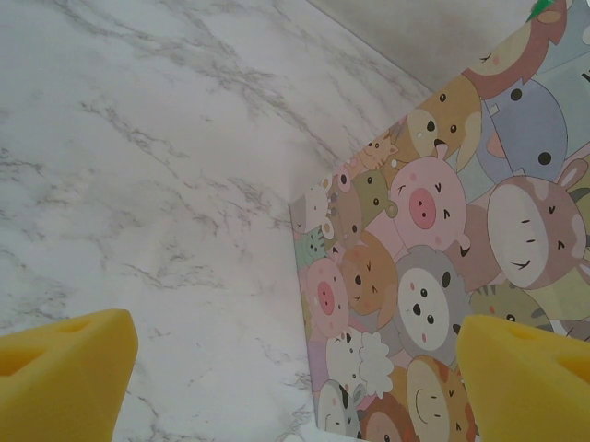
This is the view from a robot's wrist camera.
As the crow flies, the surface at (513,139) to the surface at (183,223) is 25.0 centimeters.
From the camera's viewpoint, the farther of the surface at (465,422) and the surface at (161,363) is the surface at (161,363).
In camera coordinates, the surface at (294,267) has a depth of 35.3 centimeters.
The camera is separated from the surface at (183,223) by 31.3 centimeters.
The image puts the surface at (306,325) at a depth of 33.4 centimeters.
